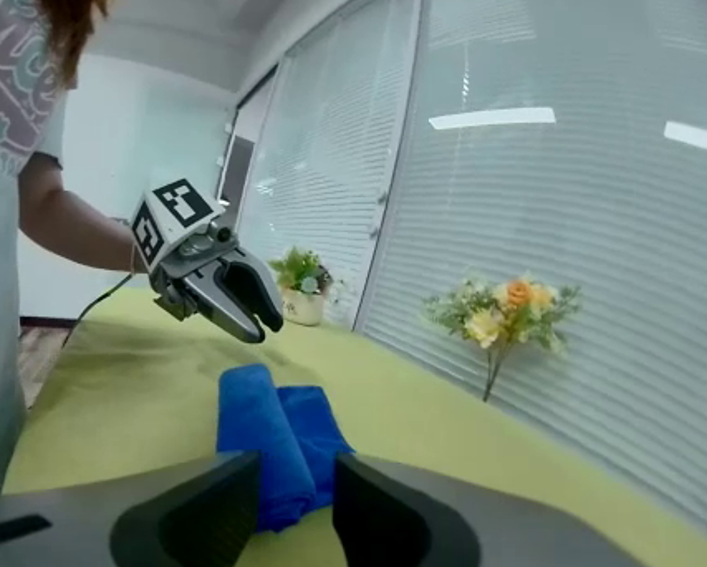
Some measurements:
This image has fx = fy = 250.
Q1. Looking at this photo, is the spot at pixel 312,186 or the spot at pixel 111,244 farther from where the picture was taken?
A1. The spot at pixel 312,186

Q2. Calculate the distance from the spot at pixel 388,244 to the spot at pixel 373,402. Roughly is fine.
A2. 463 millimetres

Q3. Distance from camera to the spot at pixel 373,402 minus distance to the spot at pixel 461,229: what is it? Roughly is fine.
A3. -252 millimetres

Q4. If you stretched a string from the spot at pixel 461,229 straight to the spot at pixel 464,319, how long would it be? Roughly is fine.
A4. 206 millimetres

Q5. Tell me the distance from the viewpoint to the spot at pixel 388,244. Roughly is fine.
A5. 687 millimetres

